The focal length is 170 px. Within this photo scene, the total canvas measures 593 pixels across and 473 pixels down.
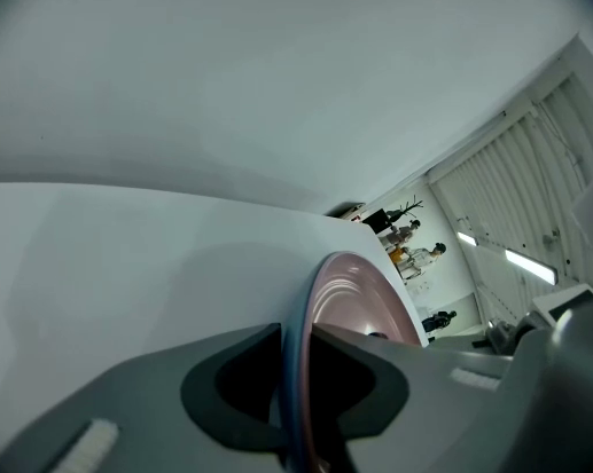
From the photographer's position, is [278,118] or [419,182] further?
[419,182]

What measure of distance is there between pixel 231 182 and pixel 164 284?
231mm

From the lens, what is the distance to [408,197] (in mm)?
4386

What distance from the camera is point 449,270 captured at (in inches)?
161.85

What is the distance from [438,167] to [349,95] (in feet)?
15.200

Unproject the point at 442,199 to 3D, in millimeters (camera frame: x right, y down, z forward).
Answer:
(4062, -1046, 3983)

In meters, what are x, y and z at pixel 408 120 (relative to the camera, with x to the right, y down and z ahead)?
(0.304, -0.314, 0.372)

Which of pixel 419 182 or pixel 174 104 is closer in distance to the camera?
pixel 174 104

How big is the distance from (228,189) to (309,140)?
0.166 m

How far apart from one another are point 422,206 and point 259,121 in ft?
18.113

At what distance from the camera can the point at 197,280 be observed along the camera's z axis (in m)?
0.099

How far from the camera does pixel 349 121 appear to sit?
0.916 ft

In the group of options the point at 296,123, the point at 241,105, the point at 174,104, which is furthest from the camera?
the point at 296,123

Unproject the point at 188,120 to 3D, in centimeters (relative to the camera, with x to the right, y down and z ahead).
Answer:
(-10.7, -11.8, 13.8)

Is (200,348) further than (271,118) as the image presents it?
No

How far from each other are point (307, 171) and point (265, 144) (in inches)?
6.54

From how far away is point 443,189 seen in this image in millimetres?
3812

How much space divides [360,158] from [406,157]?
1.459 ft

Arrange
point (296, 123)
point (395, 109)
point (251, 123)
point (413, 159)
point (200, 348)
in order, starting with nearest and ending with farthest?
point (200, 348), point (251, 123), point (296, 123), point (395, 109), point (413, 159)

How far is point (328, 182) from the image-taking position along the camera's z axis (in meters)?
0.516

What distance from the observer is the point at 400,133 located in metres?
0.426

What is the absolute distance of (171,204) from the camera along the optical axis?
10.6cm

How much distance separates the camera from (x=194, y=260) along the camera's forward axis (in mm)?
103
